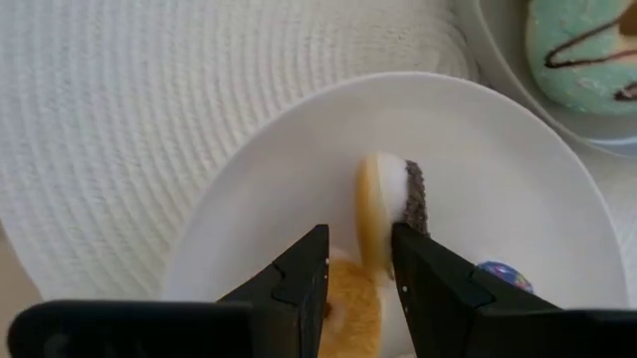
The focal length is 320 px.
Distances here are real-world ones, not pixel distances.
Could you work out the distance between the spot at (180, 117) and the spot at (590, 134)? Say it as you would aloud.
eighteen centimetres
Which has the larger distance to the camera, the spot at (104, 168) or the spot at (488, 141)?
the spot at (488, 141)
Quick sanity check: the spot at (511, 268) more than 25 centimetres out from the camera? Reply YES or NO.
NO
